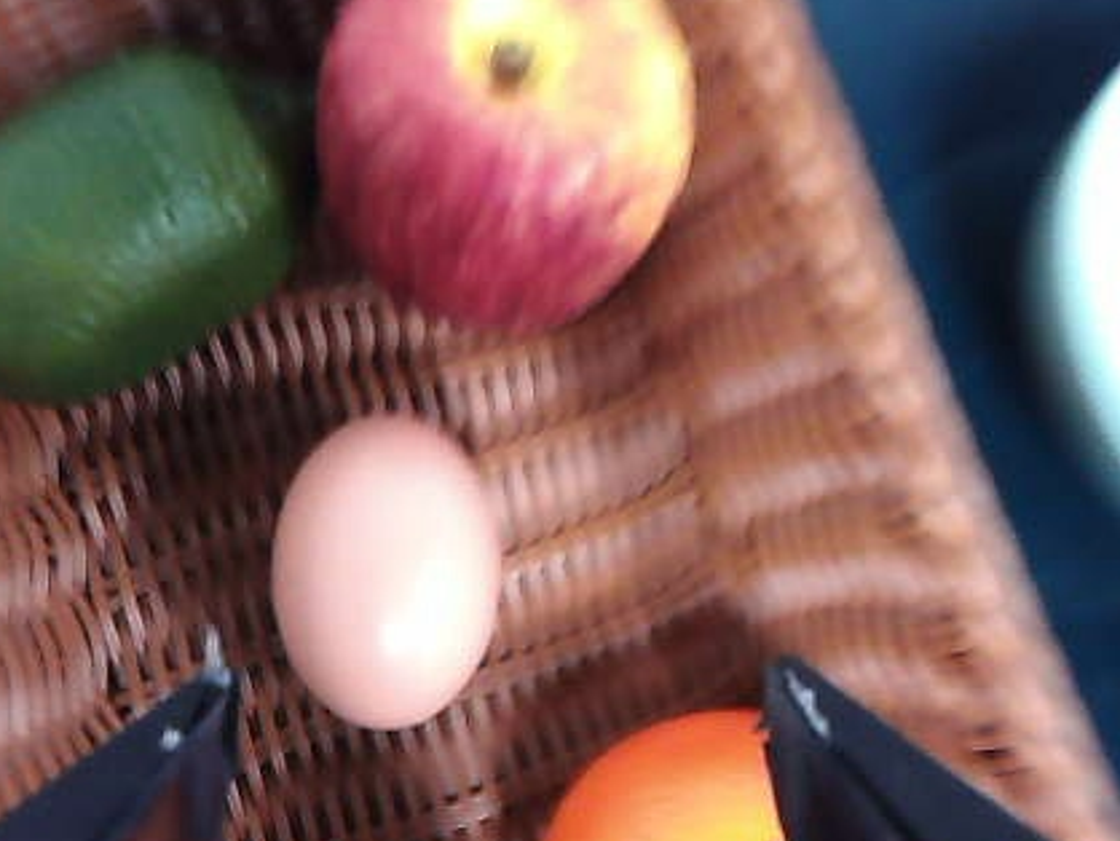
Would shoving the egg near (387, 555) leftward bring it closer to the middle of the picture?
Answer: No.
Which border of the frame, left or right, lies furthest from the wicker basket near (732, 475)?
Answer: Left.
Looking from the bottom of the picture upward, is the apple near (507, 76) seen earlier than the egg near (387, 555)?
Answer: No.
